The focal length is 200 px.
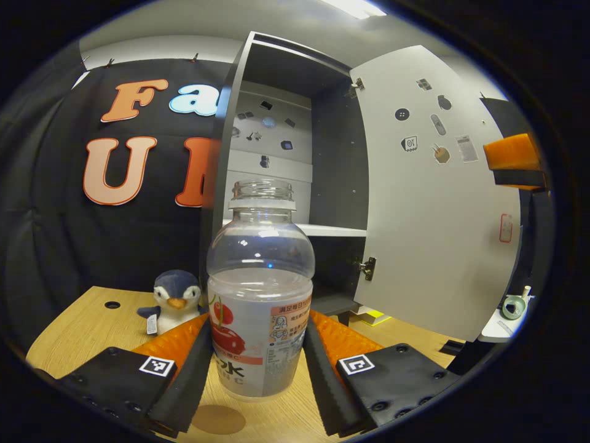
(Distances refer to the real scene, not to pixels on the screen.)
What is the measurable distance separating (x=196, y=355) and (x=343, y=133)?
59.5cm

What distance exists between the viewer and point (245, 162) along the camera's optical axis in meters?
0.544

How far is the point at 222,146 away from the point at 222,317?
0.254m

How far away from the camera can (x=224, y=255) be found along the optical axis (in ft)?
0.319

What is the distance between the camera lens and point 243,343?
0.086 m

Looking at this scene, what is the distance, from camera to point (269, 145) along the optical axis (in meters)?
0.588

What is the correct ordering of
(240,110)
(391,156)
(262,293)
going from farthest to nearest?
(240,110) > (391,156) > (262,293)

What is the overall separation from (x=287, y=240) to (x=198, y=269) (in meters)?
0.650

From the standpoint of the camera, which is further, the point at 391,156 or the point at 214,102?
the point at 214,102

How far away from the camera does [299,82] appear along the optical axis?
548 mm

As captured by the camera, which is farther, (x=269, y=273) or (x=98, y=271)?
(x=98, y=271)

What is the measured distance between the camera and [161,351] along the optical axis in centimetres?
6.4

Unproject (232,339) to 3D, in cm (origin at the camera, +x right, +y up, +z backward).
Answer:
(-3.2, -7.6, -8.7)

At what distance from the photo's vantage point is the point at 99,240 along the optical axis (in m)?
0.436

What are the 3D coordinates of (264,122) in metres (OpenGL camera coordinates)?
(-0.087, 0.382, -0.581)

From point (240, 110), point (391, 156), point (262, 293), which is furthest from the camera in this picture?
point (240, 110)

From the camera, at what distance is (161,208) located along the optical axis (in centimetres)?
55.4

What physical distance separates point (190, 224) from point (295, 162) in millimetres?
436

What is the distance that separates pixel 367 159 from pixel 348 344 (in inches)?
17.48

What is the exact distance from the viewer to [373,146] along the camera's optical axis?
1.344ft

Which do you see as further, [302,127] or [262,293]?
[302,127]

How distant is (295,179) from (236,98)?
15.26 inches

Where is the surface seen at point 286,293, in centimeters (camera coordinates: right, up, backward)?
(-0.3, -4.1, -9.4)
